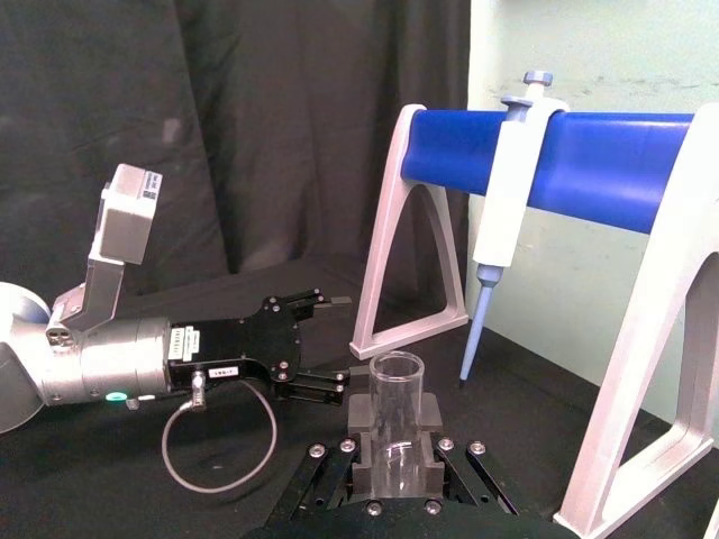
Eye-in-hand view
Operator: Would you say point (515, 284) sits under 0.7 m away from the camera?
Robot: No
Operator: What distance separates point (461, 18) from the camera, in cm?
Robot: 78.8 cm.
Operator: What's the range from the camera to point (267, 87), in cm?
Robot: I'd say 71.6 cm.
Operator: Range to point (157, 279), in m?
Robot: The camera is 0.733 m from point (157, 279).
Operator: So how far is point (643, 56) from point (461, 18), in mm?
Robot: Roughly 317 mm.
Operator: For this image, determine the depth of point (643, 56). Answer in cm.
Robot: Somewhere near 61.1 cm.
